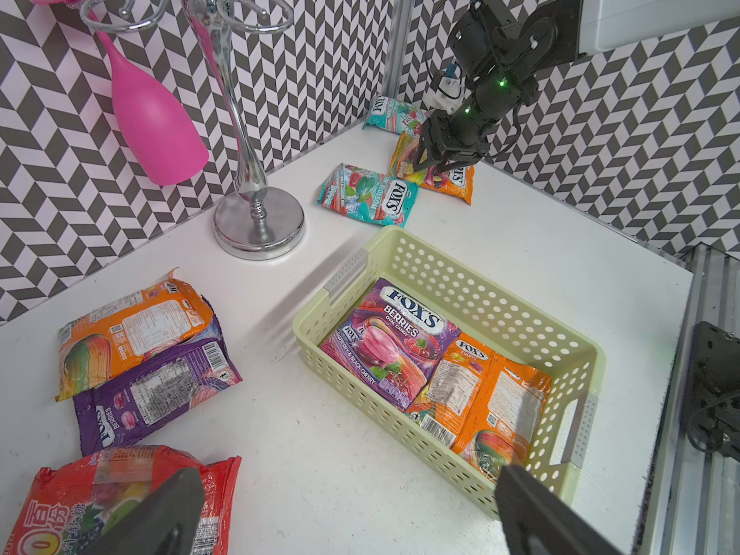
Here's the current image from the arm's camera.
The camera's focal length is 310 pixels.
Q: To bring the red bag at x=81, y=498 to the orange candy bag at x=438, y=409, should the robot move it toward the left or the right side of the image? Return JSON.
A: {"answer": "right"}
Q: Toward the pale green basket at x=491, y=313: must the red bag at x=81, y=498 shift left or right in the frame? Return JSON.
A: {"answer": "right"}
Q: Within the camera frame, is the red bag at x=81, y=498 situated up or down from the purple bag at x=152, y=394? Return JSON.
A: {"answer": "down"}
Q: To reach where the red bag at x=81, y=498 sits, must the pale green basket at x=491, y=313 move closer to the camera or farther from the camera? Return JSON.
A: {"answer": "closer"}
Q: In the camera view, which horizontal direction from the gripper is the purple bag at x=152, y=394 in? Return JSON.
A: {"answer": "left"}
